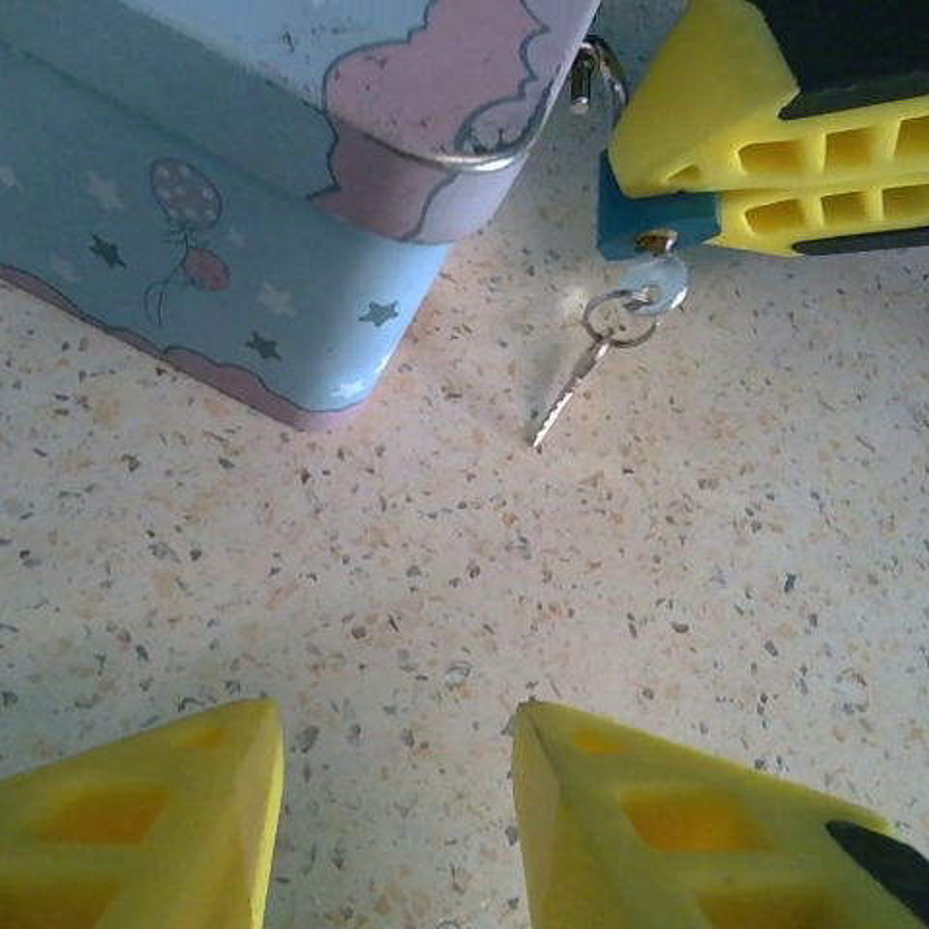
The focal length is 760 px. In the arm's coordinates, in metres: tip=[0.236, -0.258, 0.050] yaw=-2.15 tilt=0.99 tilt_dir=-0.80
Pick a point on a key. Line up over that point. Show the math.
Key: pixel (569, 388)
Where the gripper would land: (325, 769)
Gap right in the picture ≈ 0.054 m
Gap up in the picture ≈ 0.084 m
Picture right, in the arm's axes = (cos(yaw), sin(yaw)) = (cos(-2.15), sin(-2.15)) = (-0.547, -0.837)
Picture up, in the arm's axes = (-sin(yaw), cos(yaw)) = (0.837, -0.547)
Move = gap right × picture right + gap up × picture up = 0.054 × (-0.547, -0.837) + 0.084 × (0.837, -0.547) = (0.041, -0.091) m
Target = tip + move = (0.236, -0.258) + (0.041, -0.091) = (0.277, -0.349) m
Distance to move = √(0.041² + (-0.091)²) = 0.100 m
Lined up before moving (within 0.02 m)? 0.100 ≥ 0.02, so no
